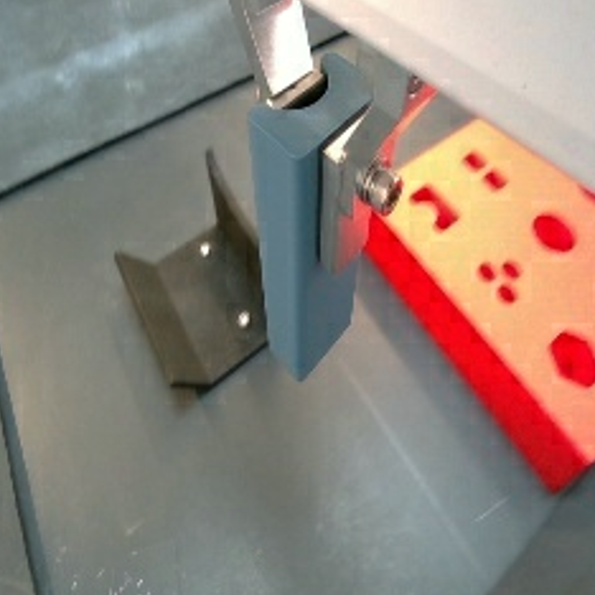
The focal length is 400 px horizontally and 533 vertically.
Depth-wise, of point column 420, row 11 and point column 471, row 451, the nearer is point column 420, row 11.
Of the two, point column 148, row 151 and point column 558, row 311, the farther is point column 148, row 151.
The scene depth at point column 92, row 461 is 0.305 m.
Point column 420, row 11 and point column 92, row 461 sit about 0.324 m from each other.
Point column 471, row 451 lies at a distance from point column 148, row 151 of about 0.420 m.
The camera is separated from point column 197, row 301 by 0.364 m.
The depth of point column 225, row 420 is 0.318 m.
